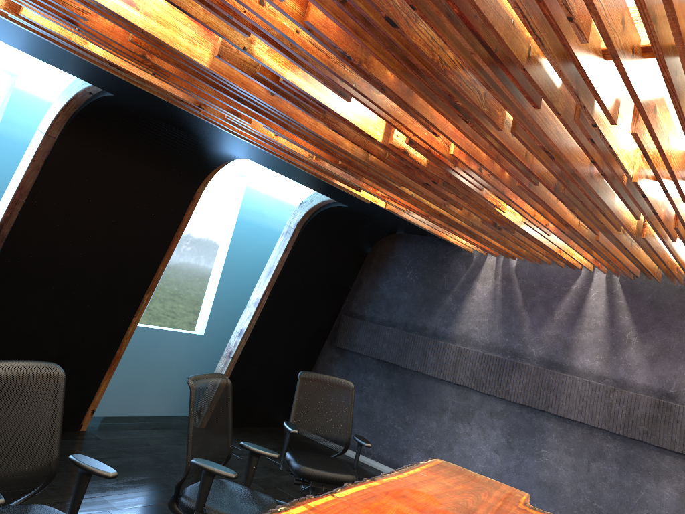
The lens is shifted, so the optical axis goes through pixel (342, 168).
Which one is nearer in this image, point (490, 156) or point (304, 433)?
point (490, 156)

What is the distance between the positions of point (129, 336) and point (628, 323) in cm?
535

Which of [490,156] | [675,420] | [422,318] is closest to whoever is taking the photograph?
[490,156]

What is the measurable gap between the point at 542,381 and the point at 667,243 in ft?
9.53

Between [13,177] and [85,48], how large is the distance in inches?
90.0

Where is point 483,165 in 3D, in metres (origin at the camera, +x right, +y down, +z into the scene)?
(0.87, -0.02, 3.63)

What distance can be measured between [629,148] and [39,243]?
4717 mm

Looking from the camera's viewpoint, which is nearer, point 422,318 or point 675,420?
point 675,420

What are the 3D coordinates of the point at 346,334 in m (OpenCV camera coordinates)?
(0.05, 2.37, 8.40)

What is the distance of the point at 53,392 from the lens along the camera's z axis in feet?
10.1

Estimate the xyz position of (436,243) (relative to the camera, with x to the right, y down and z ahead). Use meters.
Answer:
(1.29, 1.02, 8.06)

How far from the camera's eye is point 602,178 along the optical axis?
146 inches

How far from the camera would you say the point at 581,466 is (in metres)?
6.21

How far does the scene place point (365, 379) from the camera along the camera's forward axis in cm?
802

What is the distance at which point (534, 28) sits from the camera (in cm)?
196

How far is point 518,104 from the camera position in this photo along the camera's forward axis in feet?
8.55

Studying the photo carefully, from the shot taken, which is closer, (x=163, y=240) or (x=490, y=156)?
(x=490, y=156)

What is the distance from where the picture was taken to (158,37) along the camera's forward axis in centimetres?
289

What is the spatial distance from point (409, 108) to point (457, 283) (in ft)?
16.8

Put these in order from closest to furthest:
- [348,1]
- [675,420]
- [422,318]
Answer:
1. [348,1]
2. [675,420]
3. [422,318]

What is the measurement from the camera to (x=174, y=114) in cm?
481

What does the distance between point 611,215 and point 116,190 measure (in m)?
4.26

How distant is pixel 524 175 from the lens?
11.9ft
